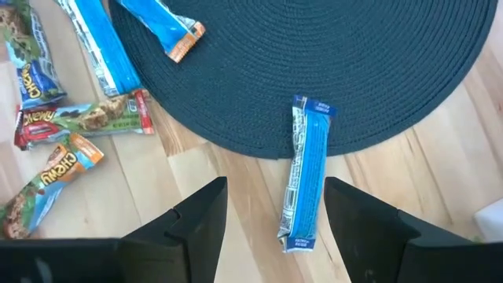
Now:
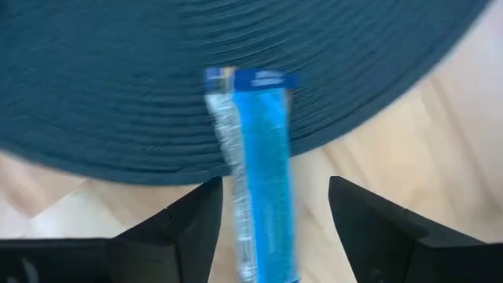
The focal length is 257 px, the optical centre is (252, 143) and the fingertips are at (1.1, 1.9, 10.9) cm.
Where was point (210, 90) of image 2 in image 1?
[294, 105]
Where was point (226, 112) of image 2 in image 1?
[303, 116]
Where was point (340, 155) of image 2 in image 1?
[353, 162]
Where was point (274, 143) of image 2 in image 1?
[320, 145]
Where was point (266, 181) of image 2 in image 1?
[310, 169]
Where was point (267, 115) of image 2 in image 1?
[319, 127]
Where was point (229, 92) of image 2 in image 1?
[303, 108]
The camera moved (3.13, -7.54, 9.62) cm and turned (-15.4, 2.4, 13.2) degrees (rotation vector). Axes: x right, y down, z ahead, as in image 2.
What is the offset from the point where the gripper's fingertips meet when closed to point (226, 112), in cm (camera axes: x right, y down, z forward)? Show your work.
Match in image 1: (303, 116)
Lens distortion: small
Corrected for the turn = (303, 116) rotated by (15.4, -2.4, -13.2) degrees = (279, 33)
Disparity in y = 33 - 112 = -79 px
Pixels from centre = 33 - 143 = -110 px
Depth = (focal length · move down - pixels from centre · move ahead) / disparity = (257 · (-7.54) - (-110) · 9.62) / (-79) = (-1937.78 - (-1058.2)) / (-79) = -879.58 / (-79) = 11.1 cm
Right of the camera = (x - centre x) · depth / focal length = (226 - 252) · 11.1 / 257 = -1.1 cm
Down from the camera = (y - centre y) · depth / focal length = (112 - 143) · 11.1 / 257 = -1.3 cm
From the fingertips = (right, down, depth) - fingertips = (-1.1, -1.3, 11.1) - (1.1, 1.9, 10.9) = (-2.2, -3.2, 0.2) cm
Between the fingers? no
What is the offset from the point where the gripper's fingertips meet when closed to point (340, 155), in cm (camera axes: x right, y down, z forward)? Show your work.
Match in image 1: (353, 162)
Lens distortion: small
Corrected for the turn = (353, 162) rotated by (15.4, -2.4, -13.2) degrees = (337, 70)
Disparity in y = 70 - 155 = -85 px
Pixels from centre = 70 - 143 = -73 px
Depth = (focal length · move down - pixels from centre · move ahead) / disparity = (257 · (-7.54) - (-73) · 9.62) / (-85) = (-1937.78 - (-702.26)) / (-85) = -1235.52 / (-85) = 14.5 cm
Right of the camera = (x - centre x) · depth / focal length = (340 - 252) · 14.5 / 257 = 5.0 cm
Down from the camera = (y - centre y) · depth / focal length = (155 - 143) · 14.5 / 257 = 0.7 cm
From the fingertips = (right, down, depth) - fingertips = (5.0, 0.7, 14.5) - (1.1, 1.9, 10.9) = (3.9, -1.2, 3.6) cm
Between the fingers? no
